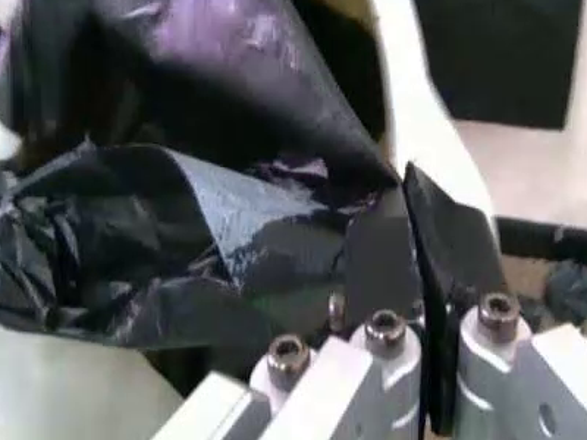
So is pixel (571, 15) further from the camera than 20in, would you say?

no

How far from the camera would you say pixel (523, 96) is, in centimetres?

Its depth is about 41.7cm.

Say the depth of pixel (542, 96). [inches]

I'd say 16.1in.

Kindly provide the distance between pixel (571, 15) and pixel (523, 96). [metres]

That's roughly 0.074m.

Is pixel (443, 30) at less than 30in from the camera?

yes

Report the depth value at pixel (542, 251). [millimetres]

Somewhere near 569mm.

